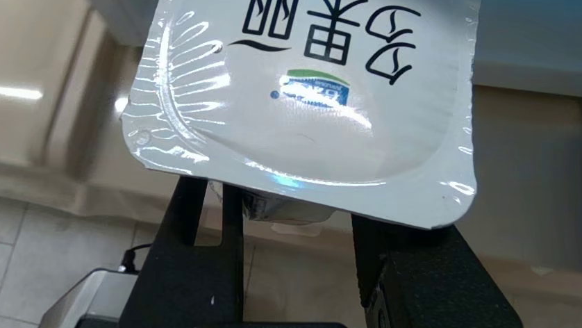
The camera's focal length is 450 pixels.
Relative to the camera, the spot at [219, 22] sits at a depth of 3.2 in.
The distance from the camera to the spot at [555, 48] is 12.0 in.
From the viewpoint of this photo, the spot at [66, 281] is 46.8 in away.
Ranking the spot at [157, 156] and the spot at [508, 119] by depth, the farther comes out as the spot at [508, 119].
The camera is separated from the spot at [546, 174] by 13.2 in.
